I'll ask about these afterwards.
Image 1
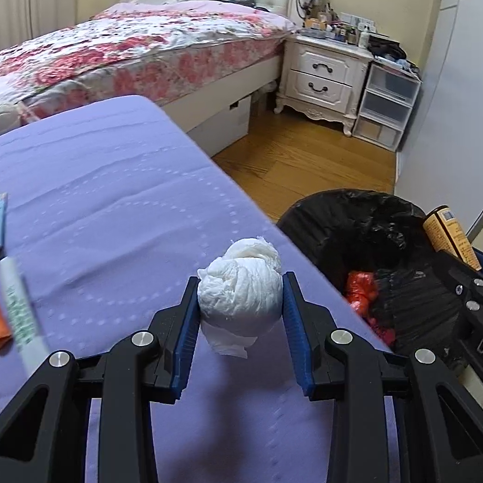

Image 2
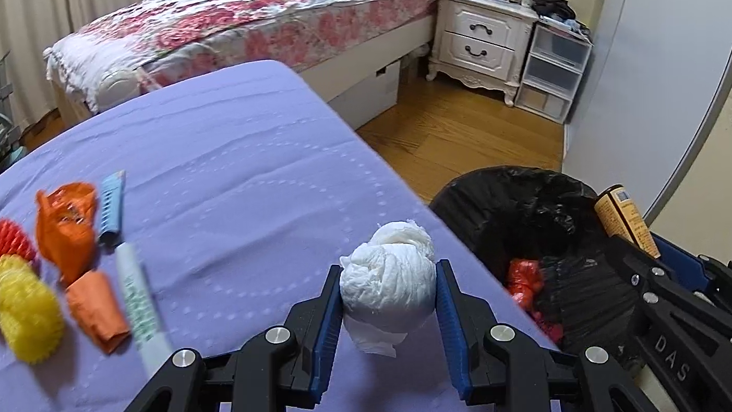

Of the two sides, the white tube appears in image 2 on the left.
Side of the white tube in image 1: left.
